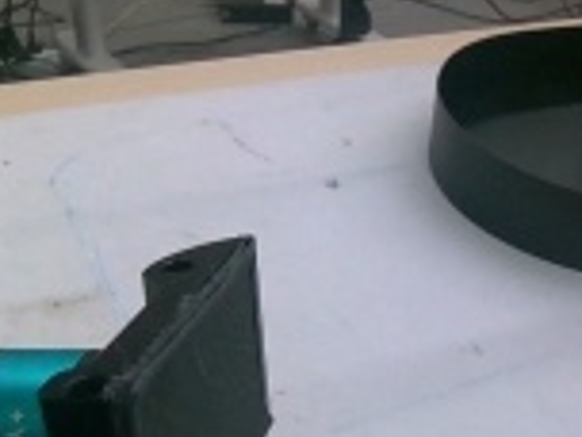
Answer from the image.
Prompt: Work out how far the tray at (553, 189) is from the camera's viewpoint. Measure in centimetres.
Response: approximately 27 centimetres

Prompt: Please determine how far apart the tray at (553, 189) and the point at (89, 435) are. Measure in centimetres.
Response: approximately 22 centimetres

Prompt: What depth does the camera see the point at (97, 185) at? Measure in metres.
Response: approximately 0.32 metres

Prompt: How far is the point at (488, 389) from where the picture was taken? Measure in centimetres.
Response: approximately 23 centimetres

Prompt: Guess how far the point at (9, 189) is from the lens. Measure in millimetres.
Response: approximately 319 millimetres

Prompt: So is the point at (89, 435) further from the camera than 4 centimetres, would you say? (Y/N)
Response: Y

